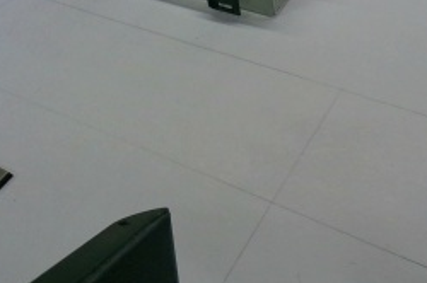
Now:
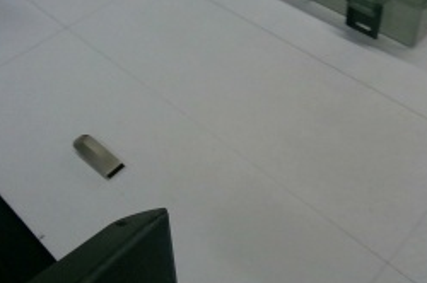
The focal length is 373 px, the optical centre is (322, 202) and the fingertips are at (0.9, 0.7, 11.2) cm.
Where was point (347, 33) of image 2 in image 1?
[213, 15]
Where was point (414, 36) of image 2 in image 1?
[271, 6]
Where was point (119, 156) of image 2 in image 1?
[5, 167]
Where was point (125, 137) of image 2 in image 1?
[8, 148]
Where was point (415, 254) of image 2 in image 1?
[296, 190]
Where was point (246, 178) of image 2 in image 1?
[136, 160]
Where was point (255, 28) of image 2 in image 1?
[124, 26]
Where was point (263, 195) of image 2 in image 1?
[154, 171]
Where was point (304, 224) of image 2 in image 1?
[194, 187]
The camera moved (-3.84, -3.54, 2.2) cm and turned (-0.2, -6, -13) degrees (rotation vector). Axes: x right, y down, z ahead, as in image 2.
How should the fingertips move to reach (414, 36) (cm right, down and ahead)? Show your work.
Same point in image 1: (271, 6)
Lens distortion: small
Without the rotation = (271, 6) rotated by (0.2, 6, 13) degrees = (355, 3)
Parallax in x = 355 − 414 = -59 px
Pixels from centre = 355 − 322 = 33 px
Depth = (focal length × move right − pixels from centre × move ahead) / parallax = (373 × (-3.84) − 33 × 2.2) / (-59) = (-1432.32 − 72.6) / (-59) = -1504.92 / (-59) = 25.5 cm
Right of the camera = (x − centre x) × depth / focal length = (414 − 322) × 25.5 / 373 = 6.3 cm
Down from the camera = (y − centre y) × depth / focal length = (36 − 202) × 25.5 / 373 = -11.3 cm
Offset = (right, down, depth) − fingertips = (6.3, -11.3, 25.5) − (0.9, 0.7, 11.2) = (5.4, -12.0, 14.3) cm
Would closing now pinch that exact spot? no
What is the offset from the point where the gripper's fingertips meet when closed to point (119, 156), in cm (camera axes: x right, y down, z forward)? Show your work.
Same point in image 1: (5, 167)
Lens distortion: small
Without the rotation = (5, 167) rotated by (0.2, 6, 13) degrees = (81, 107)
Parallax in y = 107 − 156 = -49 px
Pixels from centre = 107 − 202 = -95 px
Depth = (focal length × move down − pixels from centre × move ahead) / parallax = (373 × (-3.54) − (-95) × 2.2) / (-49) = (-1320.42 − (-209)) / (-49) = -1111.42 / (-49) = 22.7 cm
Right of the camera = (x − centre x) × depth / focal length = (119 − 322) × 22.7 / 373 = -12.4 cm
Down from the camera = (y − centre y) × depth / focal length = (156 − 202) × 22.7 / 373 = -2.8 cm
Offset = (right, down, depth) − fingertips = (-12.4, -2.8, 22.7) − (0.9, 0.7, 11.2) = (-13.3, -3.5, 11.5) cm
Would closing now pinch that exact spot? no
